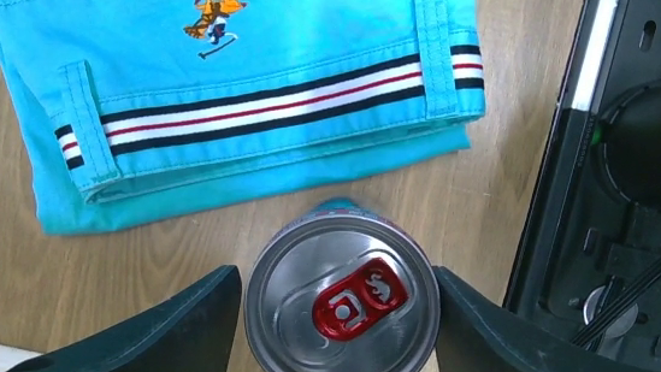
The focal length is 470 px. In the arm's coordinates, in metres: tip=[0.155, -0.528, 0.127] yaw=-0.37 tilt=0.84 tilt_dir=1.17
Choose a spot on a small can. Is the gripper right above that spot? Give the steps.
Small can: pixel (342, 299)
Where the gripper would land: (332, 276)
Error right in the picture ≈ 0.003 m
Error up in the picture ≈ -0.002 m
Picture right, in the arm's axes = (cos(yaw), sin(yaw)) = (cos(-0.37), sin(-0.37)) = (0.932, -0.362)
Picture up, in the arm's axes = (-sin(yaw), cos(yaw)) = (0.362, 0.932)
Move = error right × picture right + error up × picture up = 0.003 × (0.932, -0.362) + (-0.002) × (0.362, 0.932) = (0.002, -0.003) m
New position = tip + move = (0.155, -0.528) + (0.002, -0.003) = (0.157, -0.531) m
Distance to move = √(0.002² + (-0.003)²) = 0.004 m
Lined up (within 0.02 m)? 0.004 < 0.02, so yes
